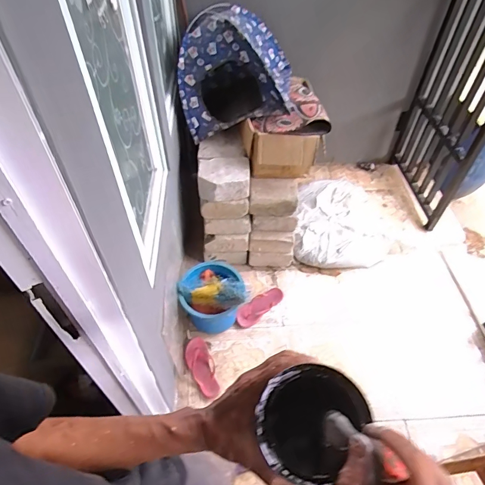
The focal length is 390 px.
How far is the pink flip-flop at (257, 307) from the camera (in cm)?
164.6
